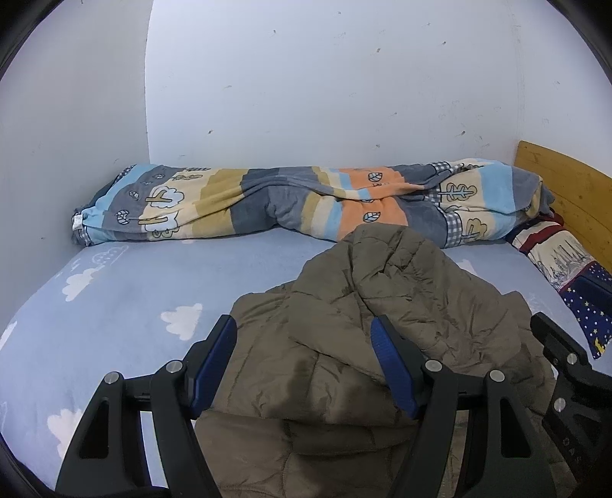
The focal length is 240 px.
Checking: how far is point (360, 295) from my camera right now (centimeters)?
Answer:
25.5 cm
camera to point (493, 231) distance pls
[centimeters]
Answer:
53.3 cm
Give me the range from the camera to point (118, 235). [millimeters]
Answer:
546 mm
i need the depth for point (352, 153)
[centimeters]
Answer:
93.2 cm
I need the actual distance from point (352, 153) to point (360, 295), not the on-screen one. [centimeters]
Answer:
84.5 cm
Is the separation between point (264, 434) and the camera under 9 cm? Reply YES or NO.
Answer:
NO
